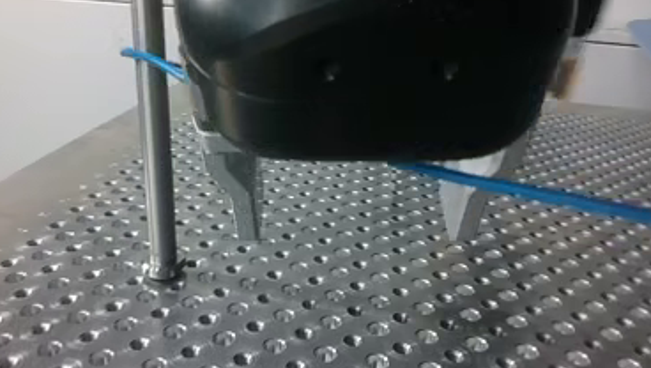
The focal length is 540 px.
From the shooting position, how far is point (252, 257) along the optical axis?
0.27 m

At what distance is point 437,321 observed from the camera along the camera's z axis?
0.23 meters

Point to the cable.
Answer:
(552, 199)

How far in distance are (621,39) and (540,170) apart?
0.80 m

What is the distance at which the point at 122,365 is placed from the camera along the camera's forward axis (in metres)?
0.19

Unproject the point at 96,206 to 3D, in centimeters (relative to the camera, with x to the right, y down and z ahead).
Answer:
(-13.2, 1.3, 30.9)

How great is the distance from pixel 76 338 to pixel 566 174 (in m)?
0.36

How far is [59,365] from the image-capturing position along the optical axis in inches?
7.45

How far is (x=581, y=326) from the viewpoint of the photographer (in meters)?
0.24

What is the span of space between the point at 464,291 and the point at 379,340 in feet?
0.21

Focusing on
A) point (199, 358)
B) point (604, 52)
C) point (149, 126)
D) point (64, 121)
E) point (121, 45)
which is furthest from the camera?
point (64, 121)

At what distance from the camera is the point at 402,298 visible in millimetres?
247

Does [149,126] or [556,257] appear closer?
[149,126]

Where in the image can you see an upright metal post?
[153,149]

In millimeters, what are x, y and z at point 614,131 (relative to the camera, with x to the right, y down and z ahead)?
(292, -52, 553)

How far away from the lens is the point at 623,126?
57.6 centimetres

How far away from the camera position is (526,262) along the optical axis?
287 millimetres

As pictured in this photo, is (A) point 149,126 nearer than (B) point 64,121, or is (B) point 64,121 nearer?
(A) point 149,126

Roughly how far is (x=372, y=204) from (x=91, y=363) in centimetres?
19.5
